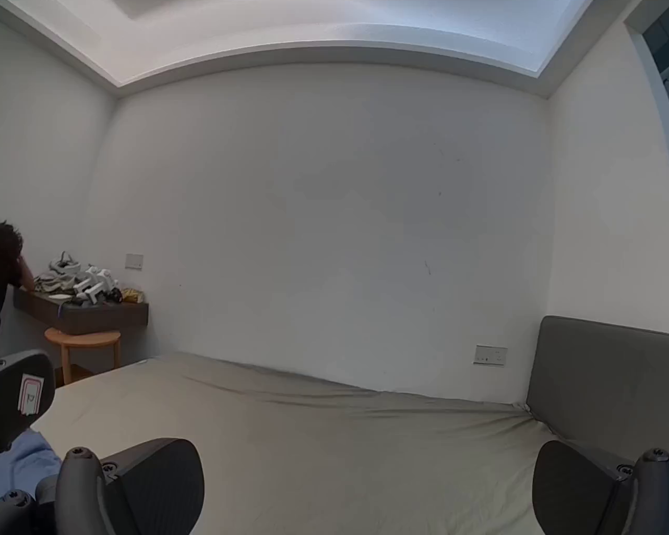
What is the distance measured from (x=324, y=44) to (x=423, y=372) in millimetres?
1958

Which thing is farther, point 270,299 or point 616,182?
point 270,299

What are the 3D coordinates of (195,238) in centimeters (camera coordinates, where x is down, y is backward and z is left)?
(-18.7, -163.9, 81.8)

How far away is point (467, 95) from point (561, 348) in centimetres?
148.4

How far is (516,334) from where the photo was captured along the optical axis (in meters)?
1.302

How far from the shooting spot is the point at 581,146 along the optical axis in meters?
1.065

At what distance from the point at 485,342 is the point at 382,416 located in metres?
0.666

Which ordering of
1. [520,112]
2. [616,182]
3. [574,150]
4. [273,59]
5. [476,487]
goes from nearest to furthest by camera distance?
[476,487]
[616,182]
[574,150]
[520,112]
[273,59]

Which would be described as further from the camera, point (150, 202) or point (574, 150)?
point (150, 202)

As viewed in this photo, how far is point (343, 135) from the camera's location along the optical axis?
5.085 feet

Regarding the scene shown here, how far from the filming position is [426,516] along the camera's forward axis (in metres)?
0.496

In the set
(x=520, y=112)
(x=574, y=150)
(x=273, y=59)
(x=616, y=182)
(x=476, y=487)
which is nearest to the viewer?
(x=476, y=487)

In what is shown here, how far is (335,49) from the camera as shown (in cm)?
149.4

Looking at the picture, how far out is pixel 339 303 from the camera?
1.470 metres

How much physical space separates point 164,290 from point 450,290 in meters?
1.650

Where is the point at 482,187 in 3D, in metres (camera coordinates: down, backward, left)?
(-0.440, -1.403, -0.765)

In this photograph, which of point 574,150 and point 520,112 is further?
point 520,112

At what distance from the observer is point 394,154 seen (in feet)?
4.905

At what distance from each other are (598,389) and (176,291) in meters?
2.127

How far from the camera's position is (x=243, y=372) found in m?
1.404

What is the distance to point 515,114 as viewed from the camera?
1.404 m

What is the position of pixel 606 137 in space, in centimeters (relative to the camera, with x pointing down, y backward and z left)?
(-63.5, -85.8, -116.7)

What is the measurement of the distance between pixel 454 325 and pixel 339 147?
1115mm
